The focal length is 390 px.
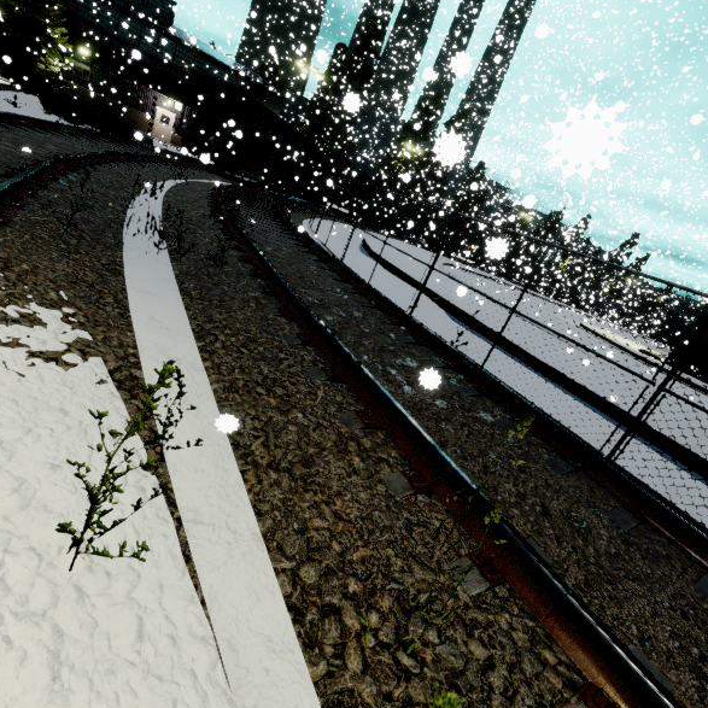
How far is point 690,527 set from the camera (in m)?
2.99

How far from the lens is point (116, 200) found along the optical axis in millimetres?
6853

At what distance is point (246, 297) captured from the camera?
458 centimetres

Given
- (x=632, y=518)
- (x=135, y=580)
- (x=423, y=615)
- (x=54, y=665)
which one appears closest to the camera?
(x=54, y=665)

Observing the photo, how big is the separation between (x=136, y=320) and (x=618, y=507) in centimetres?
436

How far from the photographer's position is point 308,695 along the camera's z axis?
136 cm

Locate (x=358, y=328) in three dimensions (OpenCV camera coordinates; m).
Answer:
(0.07, -0.34, 5.17)

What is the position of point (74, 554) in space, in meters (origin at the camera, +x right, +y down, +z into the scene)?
(-0.98, 0.70, 1.37)

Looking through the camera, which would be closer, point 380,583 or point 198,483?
point 380,583

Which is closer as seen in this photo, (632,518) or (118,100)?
(632,518)

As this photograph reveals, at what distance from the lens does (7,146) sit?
7057 millimetres

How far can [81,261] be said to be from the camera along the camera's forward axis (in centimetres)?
381

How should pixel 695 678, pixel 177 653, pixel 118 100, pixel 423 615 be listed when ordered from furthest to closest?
pixel 118 100
pixel 695 678
pixel 423 615
pixel 177 653

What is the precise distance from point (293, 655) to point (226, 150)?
23.9 m

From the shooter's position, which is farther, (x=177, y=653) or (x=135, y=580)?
(x=135, y=580)

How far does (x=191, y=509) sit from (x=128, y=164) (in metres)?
12.2

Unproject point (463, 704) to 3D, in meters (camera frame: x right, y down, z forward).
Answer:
(0.41, 1.31, 1.43)

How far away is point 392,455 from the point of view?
2656 mm

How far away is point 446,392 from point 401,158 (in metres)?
49.1

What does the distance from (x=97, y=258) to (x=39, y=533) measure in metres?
3.51

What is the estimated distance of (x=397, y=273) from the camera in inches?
530

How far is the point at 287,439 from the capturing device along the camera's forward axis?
8.23 ft

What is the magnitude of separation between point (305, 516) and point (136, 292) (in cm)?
299
